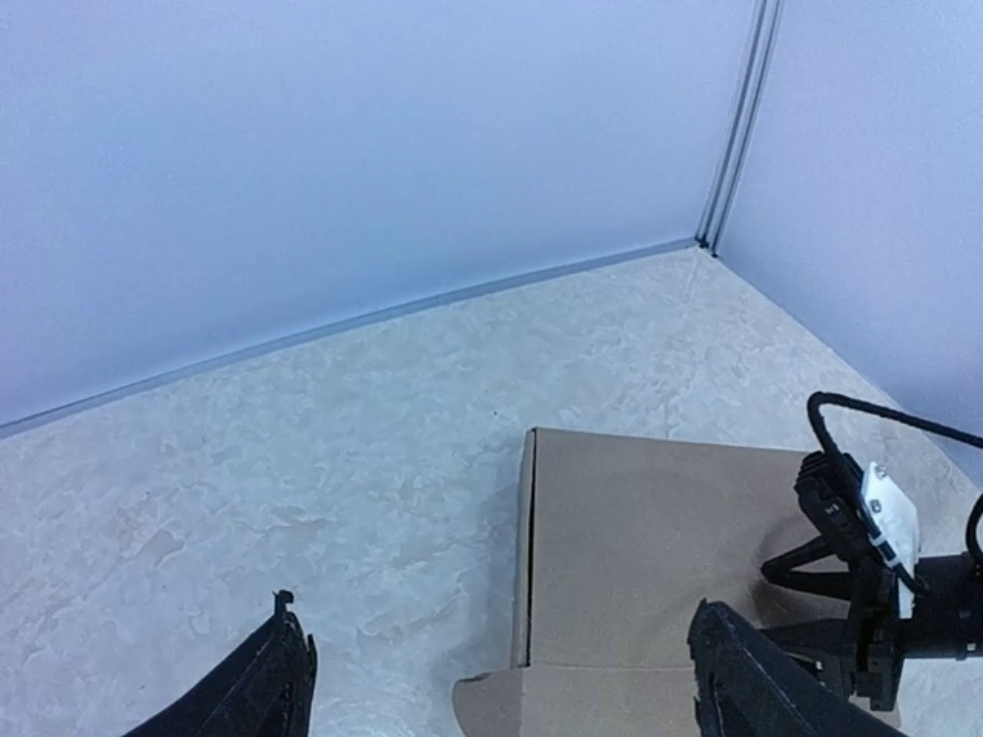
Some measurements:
the paper box at pixel (661,524) L/R of the jaws - right
the paper box at pixel (661,524) forward offset from the gripper tips along the gripper's axis - 19.8 cm
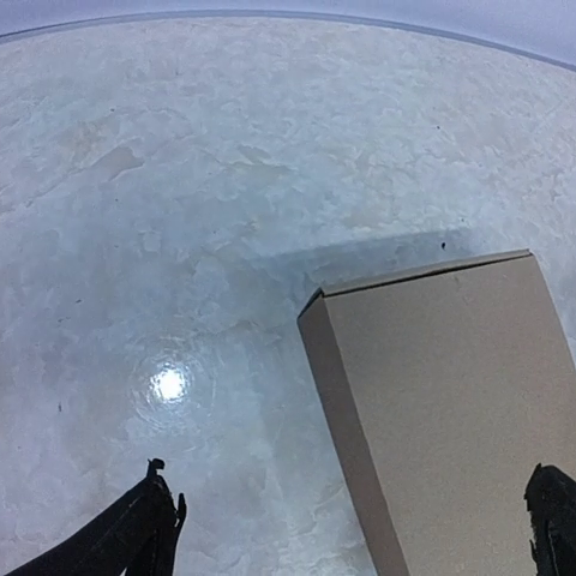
the box at pixel (465,395) L/R of the jaws - right
the box at pixel (465,395) forward offset from the gripper tips along the gripper's axis - 13.5 cm
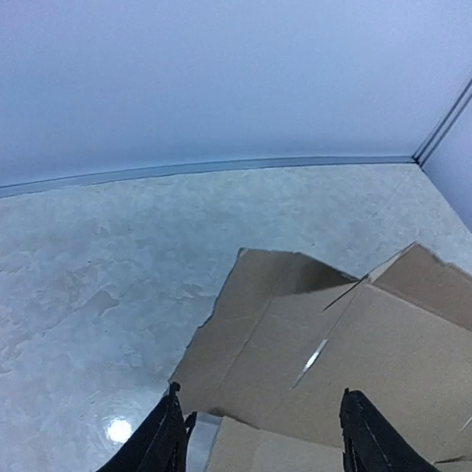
the box at pixel (385,354) L/R of the jaws - right
the box at pixel (385,354) forward offset from the gripper tips along the gripper's axis - 14.9 cm
